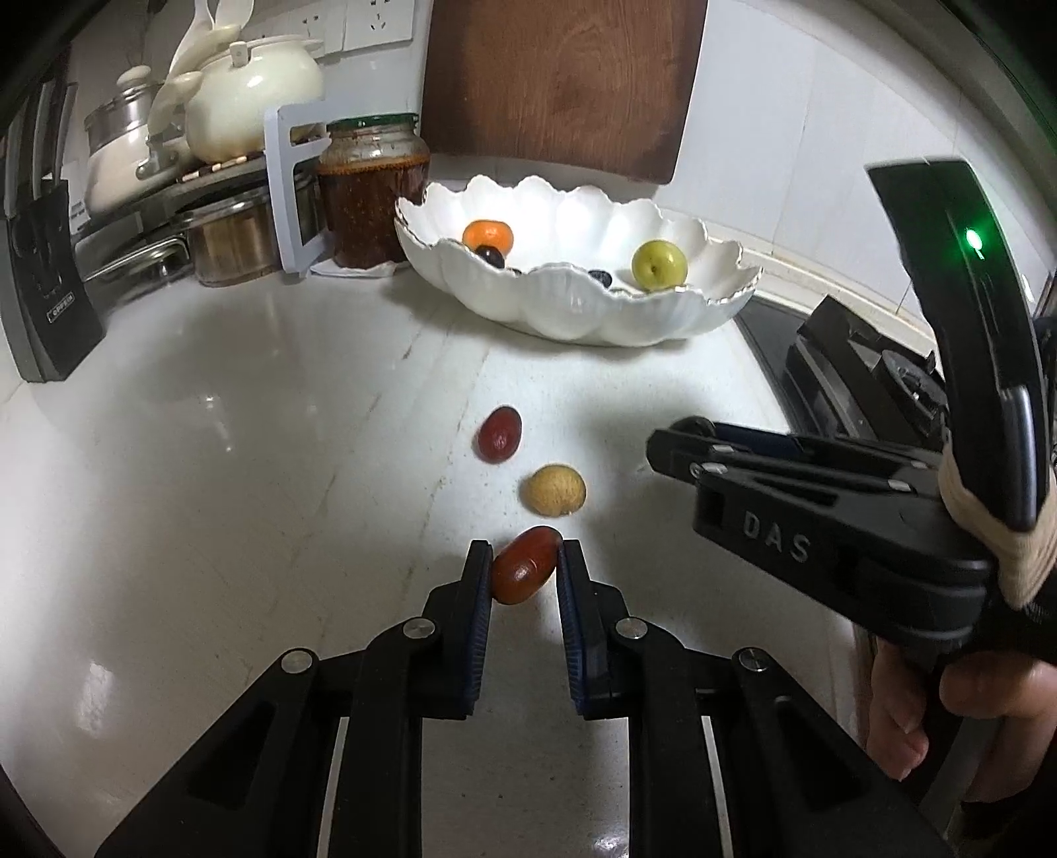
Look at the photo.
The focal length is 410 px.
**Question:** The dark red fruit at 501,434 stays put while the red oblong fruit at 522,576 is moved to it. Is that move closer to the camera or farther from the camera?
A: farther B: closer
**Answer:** A

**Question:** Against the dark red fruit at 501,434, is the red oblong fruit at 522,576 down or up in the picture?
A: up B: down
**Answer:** B

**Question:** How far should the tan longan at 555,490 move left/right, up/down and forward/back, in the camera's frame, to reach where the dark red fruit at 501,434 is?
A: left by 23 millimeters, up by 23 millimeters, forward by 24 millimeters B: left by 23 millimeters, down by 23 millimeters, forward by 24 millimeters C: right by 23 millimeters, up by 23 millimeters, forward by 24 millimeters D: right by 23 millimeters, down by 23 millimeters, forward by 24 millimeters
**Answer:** A

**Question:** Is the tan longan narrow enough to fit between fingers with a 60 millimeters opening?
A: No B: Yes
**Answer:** B

